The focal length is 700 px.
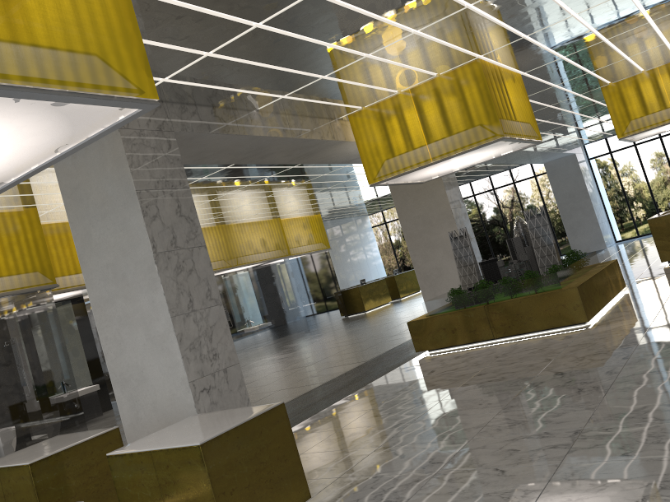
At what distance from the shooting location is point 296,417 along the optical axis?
43.1 ft

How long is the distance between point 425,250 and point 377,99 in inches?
293

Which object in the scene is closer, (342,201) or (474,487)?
(474,487)

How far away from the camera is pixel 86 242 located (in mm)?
10896

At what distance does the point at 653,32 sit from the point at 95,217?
14.6 metres

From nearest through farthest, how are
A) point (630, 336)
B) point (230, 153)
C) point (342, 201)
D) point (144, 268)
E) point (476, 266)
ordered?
point (144, 268) < point (630, 336) < point (230, 153) < point (476, 266) < point (342, 201)

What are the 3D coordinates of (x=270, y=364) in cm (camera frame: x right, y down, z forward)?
(-223, 393, 2454)

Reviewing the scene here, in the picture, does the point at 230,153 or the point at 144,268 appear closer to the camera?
the point at 144,268

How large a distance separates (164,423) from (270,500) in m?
4.01

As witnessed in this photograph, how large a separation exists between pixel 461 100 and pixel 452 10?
4191 millimetres

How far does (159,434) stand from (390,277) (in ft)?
124

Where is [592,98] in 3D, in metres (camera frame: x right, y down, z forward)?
(8.49, -5.21, 27.19)

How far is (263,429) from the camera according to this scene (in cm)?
723

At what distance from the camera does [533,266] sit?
19885mm

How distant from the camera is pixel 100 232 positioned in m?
10.7

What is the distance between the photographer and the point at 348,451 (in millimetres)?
9742

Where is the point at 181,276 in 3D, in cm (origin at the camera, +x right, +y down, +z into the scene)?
(-234, 39, 1072)

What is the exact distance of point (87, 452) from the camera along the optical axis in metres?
8.28

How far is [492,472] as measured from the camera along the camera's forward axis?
300 inches

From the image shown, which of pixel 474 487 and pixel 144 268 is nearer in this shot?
pixel 474 487

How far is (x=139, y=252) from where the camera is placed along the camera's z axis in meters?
10.4

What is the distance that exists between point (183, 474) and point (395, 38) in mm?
8671

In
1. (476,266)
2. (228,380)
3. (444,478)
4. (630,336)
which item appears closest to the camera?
(444,478)
